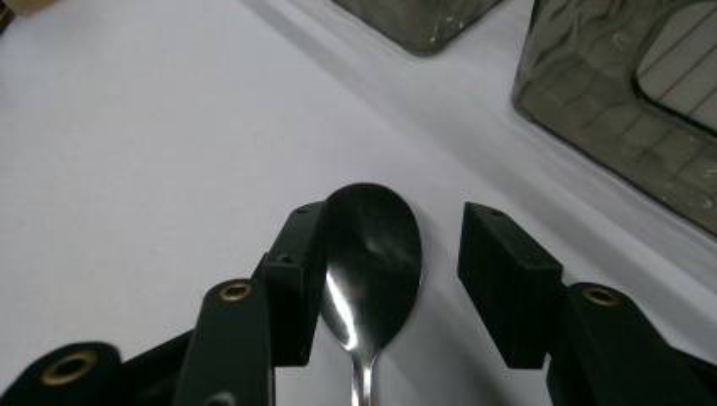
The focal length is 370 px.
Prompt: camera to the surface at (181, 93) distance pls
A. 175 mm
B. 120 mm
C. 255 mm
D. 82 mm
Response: A

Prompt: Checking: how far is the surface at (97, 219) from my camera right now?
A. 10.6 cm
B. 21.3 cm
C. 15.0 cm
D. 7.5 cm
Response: C

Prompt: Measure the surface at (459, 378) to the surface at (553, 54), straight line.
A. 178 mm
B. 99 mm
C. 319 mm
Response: B

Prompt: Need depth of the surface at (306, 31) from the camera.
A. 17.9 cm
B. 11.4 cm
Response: A

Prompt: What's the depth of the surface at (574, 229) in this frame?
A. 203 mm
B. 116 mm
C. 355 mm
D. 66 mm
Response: B

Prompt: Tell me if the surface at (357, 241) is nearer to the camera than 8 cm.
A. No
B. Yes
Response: A

